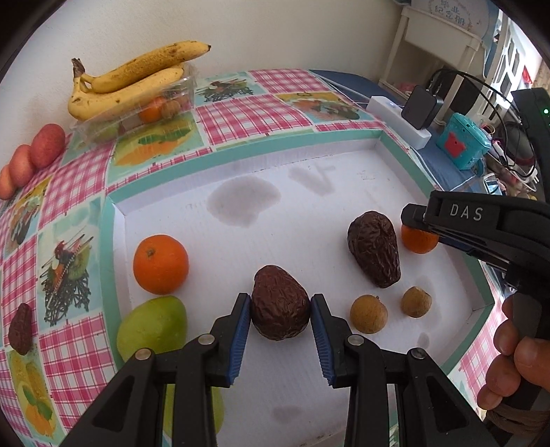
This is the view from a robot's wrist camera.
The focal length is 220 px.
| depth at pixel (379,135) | 8 inches |
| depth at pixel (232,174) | 7 inches |
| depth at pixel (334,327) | 3 inches |
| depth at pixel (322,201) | 7 inches |
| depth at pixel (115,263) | 5 inches |
